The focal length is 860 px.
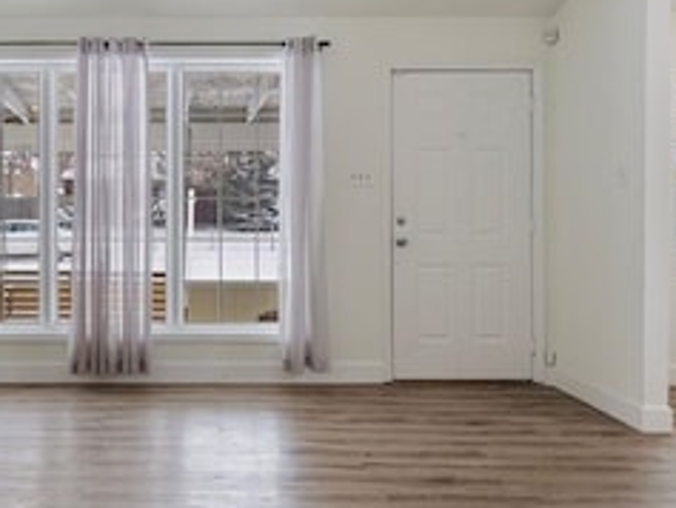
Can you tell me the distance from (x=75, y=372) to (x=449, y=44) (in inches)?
130

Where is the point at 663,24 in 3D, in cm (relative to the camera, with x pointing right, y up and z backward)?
(162, 120, -481)

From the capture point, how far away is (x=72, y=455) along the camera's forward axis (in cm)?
382

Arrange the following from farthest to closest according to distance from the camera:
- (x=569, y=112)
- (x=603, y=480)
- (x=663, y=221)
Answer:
(x=569, y=112) → (x=663, y=221) → (x=603, y=480)

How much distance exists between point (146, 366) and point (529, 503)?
2.78 meters

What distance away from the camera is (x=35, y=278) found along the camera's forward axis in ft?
18.6

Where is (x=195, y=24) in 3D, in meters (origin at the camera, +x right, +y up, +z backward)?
(-0.95, 1.52, -5.56)

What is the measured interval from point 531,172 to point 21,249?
3496 mm

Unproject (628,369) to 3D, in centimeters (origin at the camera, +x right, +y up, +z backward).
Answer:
(150, -61, -506)

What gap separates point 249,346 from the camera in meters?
5.82

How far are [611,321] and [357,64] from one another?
221 cm

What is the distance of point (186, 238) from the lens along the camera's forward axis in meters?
5.80

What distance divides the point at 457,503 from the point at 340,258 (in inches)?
101

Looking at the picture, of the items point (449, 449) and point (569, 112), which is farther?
point (569, 112)

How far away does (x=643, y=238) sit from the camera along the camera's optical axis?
4.82m

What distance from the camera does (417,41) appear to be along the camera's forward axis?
5907 mm

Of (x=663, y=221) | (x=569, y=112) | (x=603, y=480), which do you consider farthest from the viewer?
(x=569, y=112)

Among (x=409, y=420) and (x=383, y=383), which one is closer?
(x=409, y=420)

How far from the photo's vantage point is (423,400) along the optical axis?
17.9 ft

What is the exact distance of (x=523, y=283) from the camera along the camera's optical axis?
614 centimetres

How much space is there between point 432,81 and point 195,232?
1.88 meters

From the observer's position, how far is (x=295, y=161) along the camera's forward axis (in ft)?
18.6

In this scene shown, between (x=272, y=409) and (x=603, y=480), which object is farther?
(x=272, y=409)
